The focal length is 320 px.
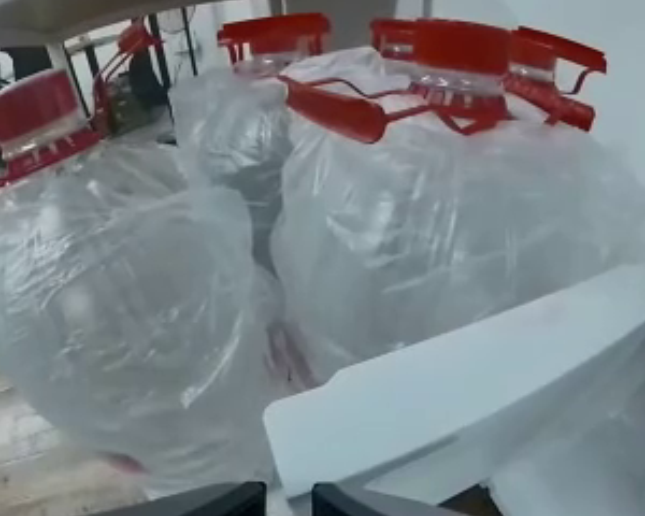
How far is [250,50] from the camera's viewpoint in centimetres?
31.9

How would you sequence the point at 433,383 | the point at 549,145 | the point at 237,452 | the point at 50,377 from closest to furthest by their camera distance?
1. the point at 433,383
2. the point at 50,377
3. the point at 549,145
4. the point at 237,452

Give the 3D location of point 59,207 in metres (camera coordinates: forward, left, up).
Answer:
(0.163, 0.156, 0.038)

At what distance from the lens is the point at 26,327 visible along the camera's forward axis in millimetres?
151

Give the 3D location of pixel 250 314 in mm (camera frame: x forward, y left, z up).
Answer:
(225, 51, -40)

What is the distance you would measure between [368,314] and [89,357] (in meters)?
0.179

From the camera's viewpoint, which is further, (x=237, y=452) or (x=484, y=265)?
(x=237, y=452)

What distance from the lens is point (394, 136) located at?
7.28 inches

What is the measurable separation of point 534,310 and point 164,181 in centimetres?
22.2

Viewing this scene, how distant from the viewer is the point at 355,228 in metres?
0.195

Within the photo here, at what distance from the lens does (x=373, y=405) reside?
11.4 cm

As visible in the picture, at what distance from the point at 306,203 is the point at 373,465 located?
164 mm

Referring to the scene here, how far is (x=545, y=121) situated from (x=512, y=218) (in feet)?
0.271

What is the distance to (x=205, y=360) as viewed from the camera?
0.653 feet

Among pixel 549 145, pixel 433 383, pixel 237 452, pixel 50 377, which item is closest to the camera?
pixel 433 383

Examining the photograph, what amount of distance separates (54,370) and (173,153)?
16.1 cm

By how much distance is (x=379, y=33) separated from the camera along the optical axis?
23.1cm

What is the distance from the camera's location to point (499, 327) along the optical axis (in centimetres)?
13.6

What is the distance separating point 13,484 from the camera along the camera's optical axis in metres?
0.344

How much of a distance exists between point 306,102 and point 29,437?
742 millimetres

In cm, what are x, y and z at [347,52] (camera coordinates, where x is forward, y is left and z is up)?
(24.4, -2.1, 16.1)

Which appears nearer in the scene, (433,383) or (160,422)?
(433,383)

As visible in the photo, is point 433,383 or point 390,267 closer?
point 433,383
